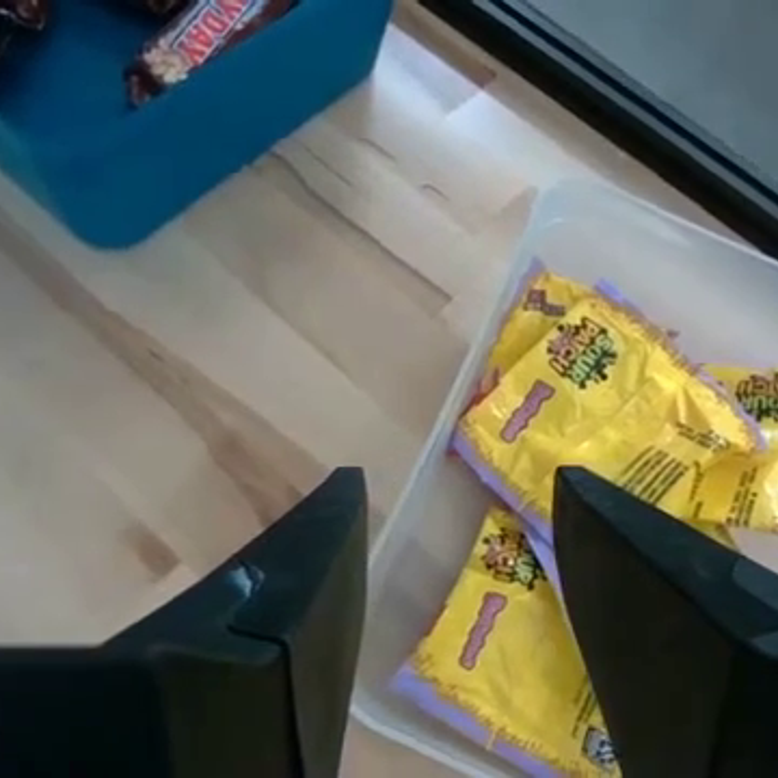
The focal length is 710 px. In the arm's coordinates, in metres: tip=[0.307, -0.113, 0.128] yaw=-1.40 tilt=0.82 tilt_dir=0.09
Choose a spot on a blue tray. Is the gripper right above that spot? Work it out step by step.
Blue tray: pixel (115, 163)
Where the gripper would land: (408, 625)
Error right in the image ≈ -0.104 m
Error up in the image ≈ 0.138 m
Image right, in the arm's axes = (cos(yaw), sin(yaw)) = (cos(-1.40), sin(-1.40)) = (0.170, -0.985)
Image up, in the arm's axes = (-sin(yaw), cos(yaw)) = (0.985, 0.170)
Move = error right · image right + error up · image up = -0.104 · (0.170, -0.985) + 0.138 · (0.985, 0.170) = (0.118, 0.126) m
Goal = tip + move = (0.307, -0.113) + (0.118, 0.126) = (0.425, 0.013) m
Distance to move = √(0.118² + 0.126²) = 0.173 m
Lined up (within 0.02 m)? 0.173 ≥ 0.02, so no
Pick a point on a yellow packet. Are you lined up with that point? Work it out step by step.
Yellow packet: pixel (604, 407)
Where the gripper would land: (408, 625)
Error right in the image ≈ 0.065 m
Error up in the image ≈ 0.068 m
Image right, in the arm's axes = (cos(yaw), sin(yaw)) = (cos(-1.40), sin(-1.40)) = (0.170, -0.985)
Image up, in the arm's axes = (-sin(yaw), cos(yaw)) = (0.985, 0.170)
Move = error right · image right + error up · image up = 0.065 · (0.170, -0.985) + 0.068 · (0.985, 0.170) = (0.078, -0.052) m
Goal = tip + move = (0.307, -0.113) + (0.078, -0.052) = (0.385, -0.165) m
Distance to move = √(0.078² + (-0.052)²) = 0.094 m
Lined up (within 0.02 m)? 0.094 ≥ 0.02, so no
